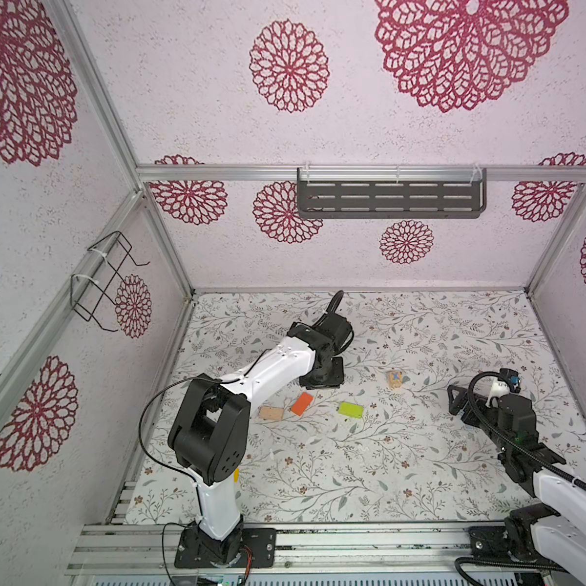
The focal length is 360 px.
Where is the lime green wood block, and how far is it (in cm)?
(349, 409), 96.1 cm
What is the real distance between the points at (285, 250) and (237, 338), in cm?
31.8
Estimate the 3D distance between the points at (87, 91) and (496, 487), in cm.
125.9
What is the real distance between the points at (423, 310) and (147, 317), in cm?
83.8
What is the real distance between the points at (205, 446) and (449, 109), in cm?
87.0
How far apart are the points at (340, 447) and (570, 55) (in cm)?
100.9
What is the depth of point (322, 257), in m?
1.183
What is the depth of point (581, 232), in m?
1.041
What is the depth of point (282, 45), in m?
0.754
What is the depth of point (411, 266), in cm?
123.5
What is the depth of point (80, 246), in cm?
77.4
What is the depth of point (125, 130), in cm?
87.6
